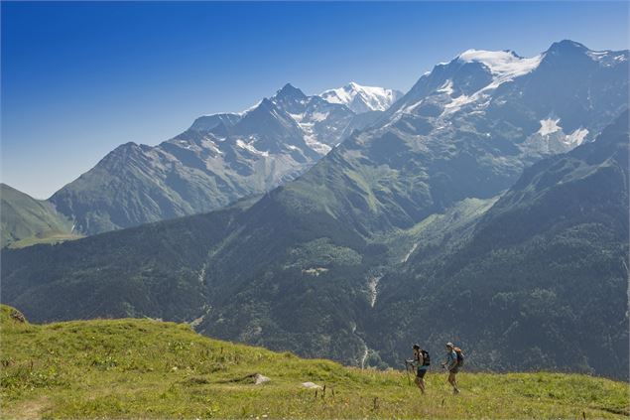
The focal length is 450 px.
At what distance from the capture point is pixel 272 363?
146 feet

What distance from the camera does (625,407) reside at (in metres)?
35.5

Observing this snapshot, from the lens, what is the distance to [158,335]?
49.2 m

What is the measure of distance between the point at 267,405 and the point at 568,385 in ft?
93.2

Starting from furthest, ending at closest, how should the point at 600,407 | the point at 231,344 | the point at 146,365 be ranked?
the point at 231,344, the point at 146,365, the point at 600,407

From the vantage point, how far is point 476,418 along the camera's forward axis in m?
29.4

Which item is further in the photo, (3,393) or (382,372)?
(382,372)

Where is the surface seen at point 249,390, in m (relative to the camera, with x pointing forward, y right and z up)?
(33.81, -4.87, -13.44)

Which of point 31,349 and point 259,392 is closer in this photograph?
point 259,392

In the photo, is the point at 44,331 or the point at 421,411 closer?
the point at 421,411

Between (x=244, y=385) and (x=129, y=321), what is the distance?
2228 centimetres

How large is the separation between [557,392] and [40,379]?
42987 mm

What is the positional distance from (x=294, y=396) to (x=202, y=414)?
6600 mm

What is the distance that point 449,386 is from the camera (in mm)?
39625

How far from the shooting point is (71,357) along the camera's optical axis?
42188mm

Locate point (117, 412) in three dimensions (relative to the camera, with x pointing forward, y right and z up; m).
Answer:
(29.56, -12.85, -13.17)

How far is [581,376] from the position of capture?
4294cm

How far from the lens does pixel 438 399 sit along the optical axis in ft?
110

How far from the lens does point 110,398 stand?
31.5 m

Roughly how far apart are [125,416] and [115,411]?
4.10 ft

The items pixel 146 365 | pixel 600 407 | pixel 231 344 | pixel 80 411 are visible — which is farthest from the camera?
pixel 231 344

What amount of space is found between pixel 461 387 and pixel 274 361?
58.7ft

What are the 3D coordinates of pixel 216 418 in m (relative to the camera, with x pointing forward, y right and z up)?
(28.44, -6.15, -13.04)
